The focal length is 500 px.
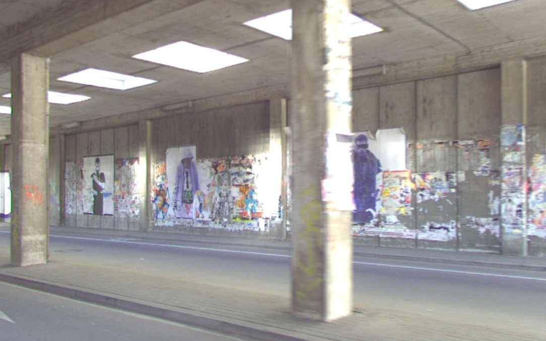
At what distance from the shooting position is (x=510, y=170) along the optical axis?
38.5 feet

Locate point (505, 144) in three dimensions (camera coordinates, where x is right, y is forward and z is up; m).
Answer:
(5.44, 11.85, 0.58)

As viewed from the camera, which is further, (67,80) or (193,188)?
(193,188)

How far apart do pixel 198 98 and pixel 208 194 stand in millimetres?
3408

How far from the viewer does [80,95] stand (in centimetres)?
1702

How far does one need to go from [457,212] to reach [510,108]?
8.99ft

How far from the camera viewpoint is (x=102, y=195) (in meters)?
23.0

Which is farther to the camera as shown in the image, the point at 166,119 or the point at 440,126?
the point at 166,119

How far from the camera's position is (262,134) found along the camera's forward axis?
16.9m

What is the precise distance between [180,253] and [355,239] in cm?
907

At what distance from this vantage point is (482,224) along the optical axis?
1238 cm

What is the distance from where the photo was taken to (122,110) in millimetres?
20007

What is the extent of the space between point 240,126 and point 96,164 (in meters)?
9.35

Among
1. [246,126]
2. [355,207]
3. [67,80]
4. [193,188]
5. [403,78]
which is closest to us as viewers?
[355,207]

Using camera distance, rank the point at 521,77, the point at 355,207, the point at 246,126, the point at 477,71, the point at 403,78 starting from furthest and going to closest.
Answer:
1. the point at 246,126
2. the point at 403,78
3. the point at 477,71
4. the point at 521,77
5. the point at 355,207

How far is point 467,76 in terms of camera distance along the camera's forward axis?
41.9 feet

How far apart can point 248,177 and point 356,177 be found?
11738 mm

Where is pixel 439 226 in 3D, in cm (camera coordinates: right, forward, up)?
(432, 1303, -142)

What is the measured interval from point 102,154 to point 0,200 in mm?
10711

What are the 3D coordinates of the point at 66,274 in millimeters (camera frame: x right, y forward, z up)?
(-3639, 8766, -1783)

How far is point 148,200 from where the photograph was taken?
20584mm

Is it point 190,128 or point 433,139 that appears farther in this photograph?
point 190,128

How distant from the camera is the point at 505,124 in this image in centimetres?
1185
